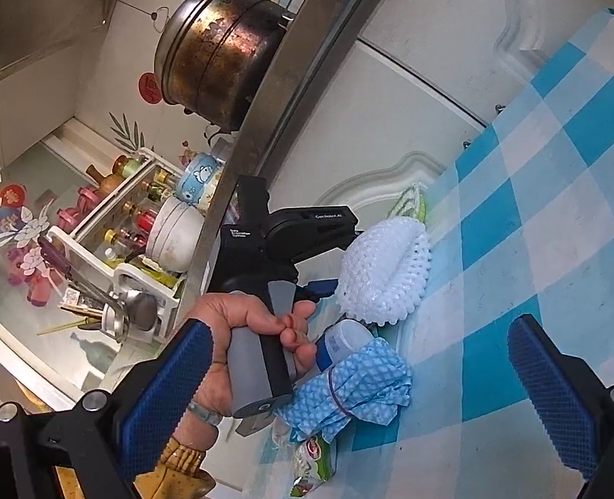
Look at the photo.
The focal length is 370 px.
| the surface at (520, 132) distance from viewpoint | 25.1 centimetres |
| range to the surface at (153, 163) | 98.5 centimetres |
| farther from lens, the surface at (91, 315) or the surface at (189, 371) | The surface at (91, 315) |
| the surface at (317, 272) camera distance | 53.8 centimetres |
| the surface at (542, 331) distance from viewpoint | 8.8 centimetres |
| 3D dist the surface at (542, 331) to the surface at (371, 365) | 14.2 centimetres |
| the surface at (371, 365) z distance from camera | 21.9 centimetres |
